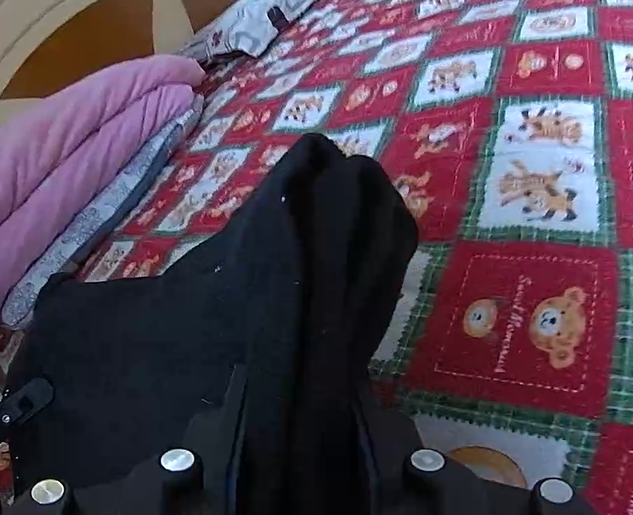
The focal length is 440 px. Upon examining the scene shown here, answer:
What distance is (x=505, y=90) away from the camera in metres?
0.318

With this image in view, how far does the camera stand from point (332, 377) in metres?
0.088

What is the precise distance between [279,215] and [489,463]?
0.131 meters

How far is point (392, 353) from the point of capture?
212 mm

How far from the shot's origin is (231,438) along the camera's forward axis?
77 millimetres

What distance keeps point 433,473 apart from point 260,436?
0.113 ft

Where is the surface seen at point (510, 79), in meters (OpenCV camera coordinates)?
(0.168, -0.152, 0.324)

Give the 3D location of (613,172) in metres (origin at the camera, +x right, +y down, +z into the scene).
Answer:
(0.180, -0.052, 0.214)

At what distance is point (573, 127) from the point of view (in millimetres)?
255

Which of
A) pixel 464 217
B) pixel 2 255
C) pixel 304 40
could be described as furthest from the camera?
pixel 304 40

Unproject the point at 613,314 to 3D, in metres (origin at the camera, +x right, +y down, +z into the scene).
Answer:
(0.137, 0.026, 0.164)

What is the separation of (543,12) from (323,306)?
1.570ft

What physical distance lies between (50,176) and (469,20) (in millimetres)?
613

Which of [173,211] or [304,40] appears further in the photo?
[304,40]

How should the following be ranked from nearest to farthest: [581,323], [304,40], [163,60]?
[581,323] < [163,60] < [304,40]

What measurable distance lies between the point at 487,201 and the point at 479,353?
105 mm

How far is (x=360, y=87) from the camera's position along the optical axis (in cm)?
46.3

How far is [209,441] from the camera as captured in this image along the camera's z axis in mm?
78

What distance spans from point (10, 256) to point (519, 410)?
61.9 centimetres

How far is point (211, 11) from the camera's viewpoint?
1.146 meters

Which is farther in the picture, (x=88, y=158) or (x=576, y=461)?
(x=88, y=158)

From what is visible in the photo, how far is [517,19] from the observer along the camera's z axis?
1.298 ft

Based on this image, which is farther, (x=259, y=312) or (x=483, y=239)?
(x=483, y=239)
